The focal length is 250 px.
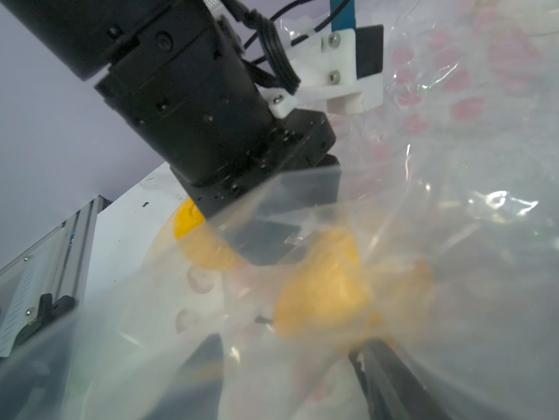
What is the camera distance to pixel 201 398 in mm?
76

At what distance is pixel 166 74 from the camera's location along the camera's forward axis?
9.0cm

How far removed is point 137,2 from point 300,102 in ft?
0.23

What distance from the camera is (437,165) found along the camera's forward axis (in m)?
0.19

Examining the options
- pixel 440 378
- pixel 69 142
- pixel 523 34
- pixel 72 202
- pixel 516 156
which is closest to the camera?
pixel 440 378

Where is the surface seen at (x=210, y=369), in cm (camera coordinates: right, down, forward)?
(-2.2, 4.8, 8.3)

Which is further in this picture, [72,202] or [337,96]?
[72,202]

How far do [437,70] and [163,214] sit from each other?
36.0cm

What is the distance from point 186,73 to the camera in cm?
9.2

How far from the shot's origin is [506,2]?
8.88 inches

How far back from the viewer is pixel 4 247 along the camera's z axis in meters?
0.47

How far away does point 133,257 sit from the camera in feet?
1.02

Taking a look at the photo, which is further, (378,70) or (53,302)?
(53,302)

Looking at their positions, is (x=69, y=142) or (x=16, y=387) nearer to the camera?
(x=16, y=387)

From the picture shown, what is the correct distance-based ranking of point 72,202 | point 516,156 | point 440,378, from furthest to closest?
1. point 72,202
2. point 516,156
3. point 440,378

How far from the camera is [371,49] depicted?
144 millimetres

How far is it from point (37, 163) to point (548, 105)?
25.25 inches

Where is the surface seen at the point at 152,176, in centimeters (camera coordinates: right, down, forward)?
(-20.9, -5.2, 42.8)

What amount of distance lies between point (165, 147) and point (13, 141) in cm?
46.7

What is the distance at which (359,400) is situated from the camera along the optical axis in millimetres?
134

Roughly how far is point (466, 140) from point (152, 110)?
8.71 inches

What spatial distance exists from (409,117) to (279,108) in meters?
0.18

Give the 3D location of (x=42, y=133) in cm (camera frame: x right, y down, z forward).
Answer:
(-36.7, -11.1, 40.6)
